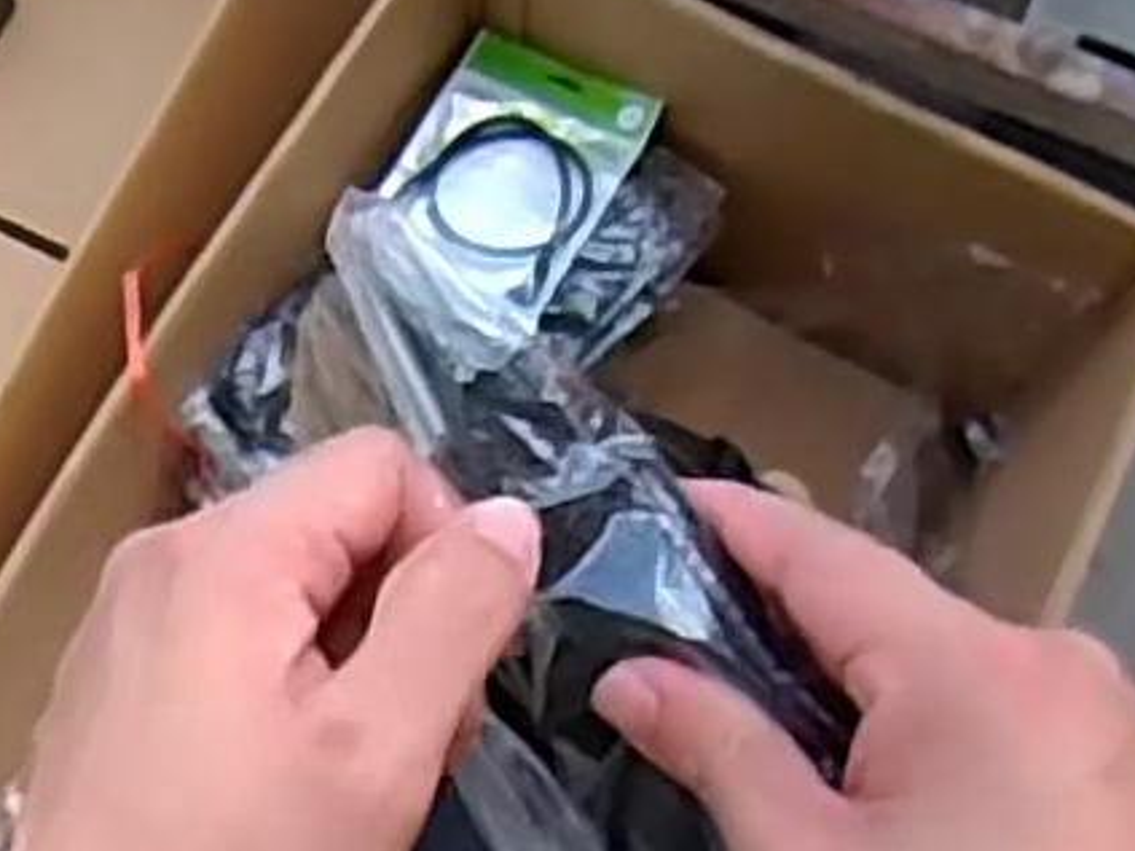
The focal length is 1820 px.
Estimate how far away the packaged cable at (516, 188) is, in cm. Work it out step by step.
Edges: (586, 72), (440, 314)
Real span ≈ 16.0 cm
Span in the image = √((586 - 440)² + (314 - 72)²) = 283 px
Depth = focal length × real span / span in the image = 1820 × 16.0 / 283 = 102.9 cm
